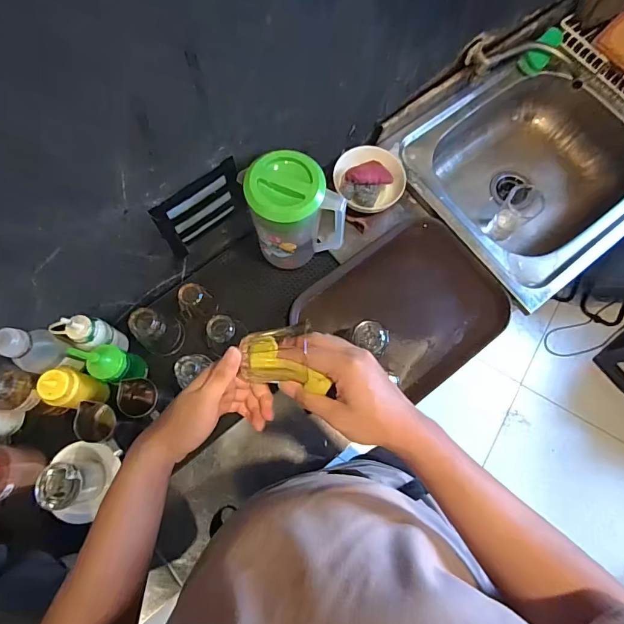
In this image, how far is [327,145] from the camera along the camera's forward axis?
79.0 centimetres

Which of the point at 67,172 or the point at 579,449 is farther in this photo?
the point at 579,449

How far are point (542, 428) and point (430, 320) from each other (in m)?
0.943

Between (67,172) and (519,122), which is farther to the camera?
(519,122)

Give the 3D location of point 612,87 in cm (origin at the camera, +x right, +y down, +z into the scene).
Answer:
(69.6, -51.7, 96.5)

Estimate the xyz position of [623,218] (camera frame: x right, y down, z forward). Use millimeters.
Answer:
(666, -200, 884)

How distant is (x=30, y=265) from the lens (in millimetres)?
532

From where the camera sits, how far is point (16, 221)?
468mm

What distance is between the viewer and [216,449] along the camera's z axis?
74.8 centimetres

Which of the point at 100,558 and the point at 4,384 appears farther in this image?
the point at 4,384

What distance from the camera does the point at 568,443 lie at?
57.85 inches

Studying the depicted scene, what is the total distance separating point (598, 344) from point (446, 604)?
162.1cm

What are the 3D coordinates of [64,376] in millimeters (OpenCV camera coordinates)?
(-392, 104, 641)

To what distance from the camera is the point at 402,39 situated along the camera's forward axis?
0.690 metres

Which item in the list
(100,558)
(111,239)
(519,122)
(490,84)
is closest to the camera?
(100,558)

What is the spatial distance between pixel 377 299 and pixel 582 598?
23.93 inches

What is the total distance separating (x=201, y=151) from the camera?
58.1 centimetres

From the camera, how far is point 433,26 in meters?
0.713

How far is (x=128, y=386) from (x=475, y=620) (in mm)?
640

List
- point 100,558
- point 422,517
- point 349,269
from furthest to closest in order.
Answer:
point 349,269 > point 422,517 > point 100,558

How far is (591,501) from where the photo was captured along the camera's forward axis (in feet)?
4.637

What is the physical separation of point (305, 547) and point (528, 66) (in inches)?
44.02

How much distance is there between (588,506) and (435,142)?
1352 millimetres
